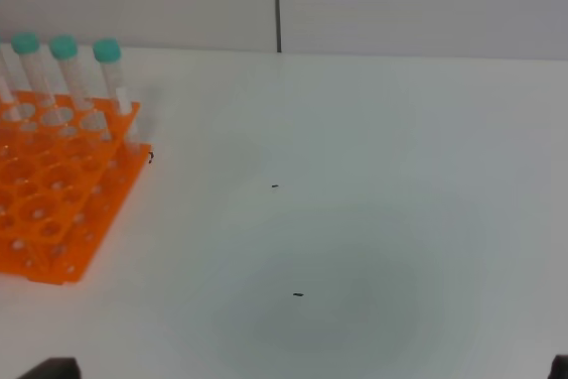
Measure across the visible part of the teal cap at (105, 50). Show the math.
True size ≈ 2.1 cm
Edges: (93, 50), (120, 50)
Size in pixels = 120 - 93 = 27 px
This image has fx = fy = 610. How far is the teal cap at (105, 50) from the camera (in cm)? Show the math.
Distance from the camera = focal length × true size / size in pixels = 610 × 2.1 / 27 = 47.4 cm
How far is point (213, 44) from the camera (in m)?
0.70
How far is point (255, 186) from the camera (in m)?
0.55
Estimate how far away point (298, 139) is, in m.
0.59
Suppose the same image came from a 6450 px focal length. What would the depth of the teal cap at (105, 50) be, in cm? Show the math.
Distance from the camera = focal length × true size / size in pixels = 6450 × 2.1 / 27 = 501.7 cm
